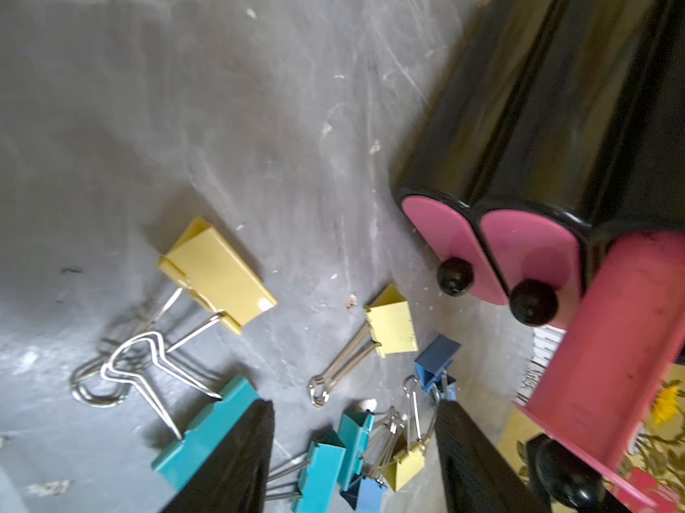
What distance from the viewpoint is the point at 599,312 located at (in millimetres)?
126

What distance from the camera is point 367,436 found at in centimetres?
26.0

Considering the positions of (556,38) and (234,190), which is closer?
(234,190)

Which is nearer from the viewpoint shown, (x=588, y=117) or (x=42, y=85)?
(x=42, y=85)

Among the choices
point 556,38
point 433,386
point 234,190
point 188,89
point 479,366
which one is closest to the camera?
point 188,89

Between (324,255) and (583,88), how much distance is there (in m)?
0.168

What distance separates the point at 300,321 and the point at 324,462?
0.354 feet

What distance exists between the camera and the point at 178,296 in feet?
0.471

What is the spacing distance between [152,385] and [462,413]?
0.450ft

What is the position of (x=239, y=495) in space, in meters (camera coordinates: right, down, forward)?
(-0.027, 0.058, 0.081)

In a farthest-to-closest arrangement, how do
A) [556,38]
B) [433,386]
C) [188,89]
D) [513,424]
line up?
[513,424] → [433,386] → [556,38] → [188,89]

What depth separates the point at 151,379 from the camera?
14.4 cm

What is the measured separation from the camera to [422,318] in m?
0.304

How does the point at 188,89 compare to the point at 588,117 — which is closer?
the point at 188,89

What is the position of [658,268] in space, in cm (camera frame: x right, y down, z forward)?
(12.5, 0.5, 11.6)

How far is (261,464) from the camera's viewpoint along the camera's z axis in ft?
0.315

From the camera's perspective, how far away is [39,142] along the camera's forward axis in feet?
0.332

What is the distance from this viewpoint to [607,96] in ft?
0.493

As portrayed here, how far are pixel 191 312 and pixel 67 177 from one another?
0.070 meters

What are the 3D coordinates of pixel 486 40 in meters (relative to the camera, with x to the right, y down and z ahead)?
(0.104, -0.145, 0.210)

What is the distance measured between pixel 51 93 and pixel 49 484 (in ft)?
0.463

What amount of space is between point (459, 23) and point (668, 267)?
0.712ft

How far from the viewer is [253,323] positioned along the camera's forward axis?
0.569ft
